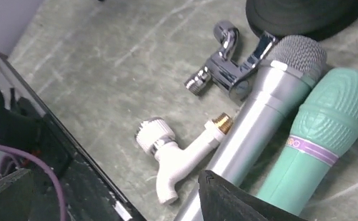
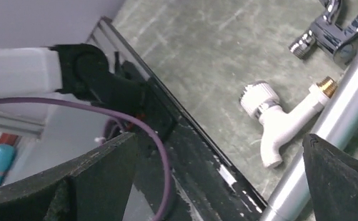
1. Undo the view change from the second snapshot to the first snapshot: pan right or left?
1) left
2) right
1
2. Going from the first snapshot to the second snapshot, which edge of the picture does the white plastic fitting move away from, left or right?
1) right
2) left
2
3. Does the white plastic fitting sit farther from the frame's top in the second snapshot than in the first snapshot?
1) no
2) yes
1
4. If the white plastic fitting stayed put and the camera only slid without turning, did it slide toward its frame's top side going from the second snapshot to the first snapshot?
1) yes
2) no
1
